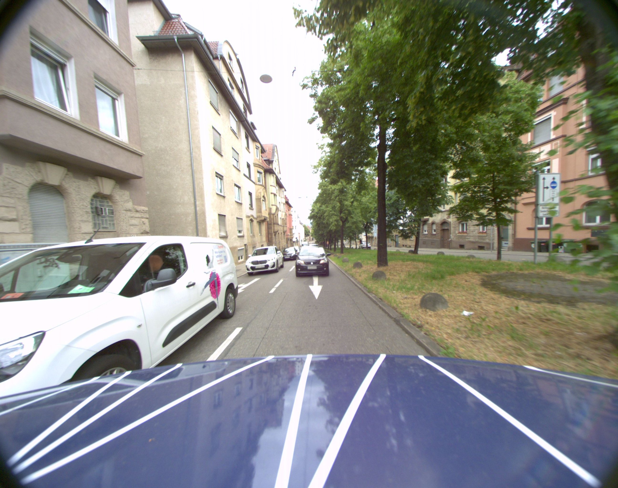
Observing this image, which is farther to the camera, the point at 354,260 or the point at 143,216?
the point at 354,260

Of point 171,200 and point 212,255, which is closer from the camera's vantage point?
point 212,255

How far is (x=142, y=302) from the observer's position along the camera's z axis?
7.79 ft

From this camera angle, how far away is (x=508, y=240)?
2052 cm

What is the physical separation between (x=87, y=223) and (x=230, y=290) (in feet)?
18.6

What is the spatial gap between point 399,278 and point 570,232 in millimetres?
5958

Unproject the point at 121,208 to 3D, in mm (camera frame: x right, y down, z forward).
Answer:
(-6867, -1358, 7871)

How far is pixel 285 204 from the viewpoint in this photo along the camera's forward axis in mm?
50292

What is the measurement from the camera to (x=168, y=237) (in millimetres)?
14103

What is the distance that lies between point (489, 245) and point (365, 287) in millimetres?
22534

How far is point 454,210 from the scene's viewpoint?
10.1m

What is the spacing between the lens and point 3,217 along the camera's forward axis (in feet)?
16.0

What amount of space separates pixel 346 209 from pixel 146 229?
54.5 ft

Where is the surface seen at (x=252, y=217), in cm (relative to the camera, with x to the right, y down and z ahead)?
(-658, -326, 2489)

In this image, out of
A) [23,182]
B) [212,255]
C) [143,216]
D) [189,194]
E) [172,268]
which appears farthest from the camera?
[189,194]

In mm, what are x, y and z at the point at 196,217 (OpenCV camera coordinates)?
(-7285, -1835, 13922)

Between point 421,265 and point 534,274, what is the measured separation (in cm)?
370

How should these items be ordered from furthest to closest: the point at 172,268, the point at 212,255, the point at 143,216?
the point at 143,216 > the point at 212,255 > the point at 172,268

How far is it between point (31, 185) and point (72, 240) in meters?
1.66

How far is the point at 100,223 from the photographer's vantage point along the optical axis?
7.31m

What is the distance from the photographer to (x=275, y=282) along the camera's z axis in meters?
9.90

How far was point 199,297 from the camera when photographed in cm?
351

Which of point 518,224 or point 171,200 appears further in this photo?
point 518,224
